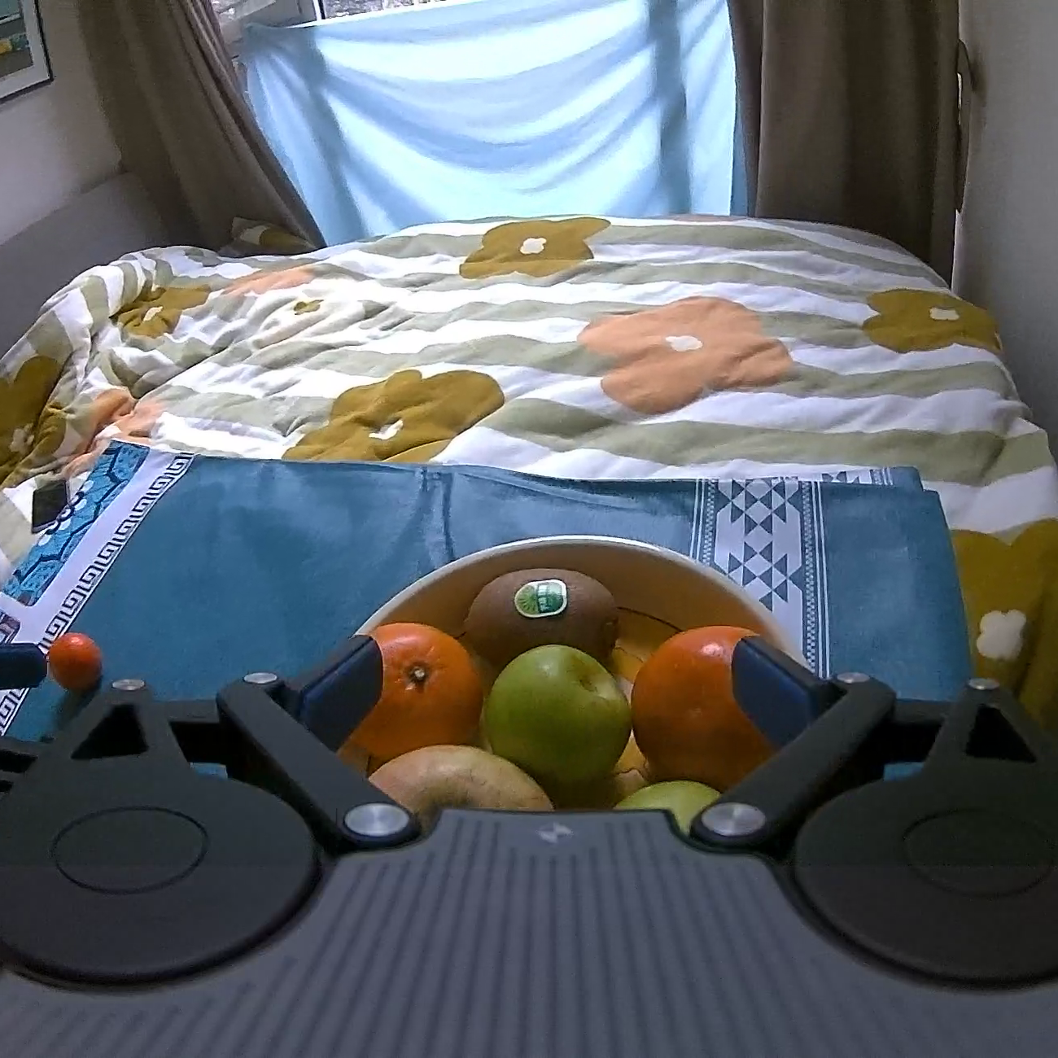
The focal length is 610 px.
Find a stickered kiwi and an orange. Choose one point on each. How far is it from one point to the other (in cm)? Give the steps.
Stickered kiwi: pixel (539, 614), depth ≈ 23.5 cm
Orange: pixel (427, 684), depth ≈ 21.2 cm
Gap in the image plane ≈ 4.6 cm
Depth gap = 23.5 - 21.2 = 2.3 cm
Total distance = √(gap in the image plane² + depth gap²) = √(4.6² + 2.3²) = 5.1 cm
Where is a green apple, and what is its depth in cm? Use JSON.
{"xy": [557, 713], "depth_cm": 18.9}
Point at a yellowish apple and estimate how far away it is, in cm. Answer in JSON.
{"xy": [456, 776], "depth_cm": 16.7}
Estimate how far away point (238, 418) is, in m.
0.85
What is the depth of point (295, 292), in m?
1.08
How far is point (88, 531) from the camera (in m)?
0.39
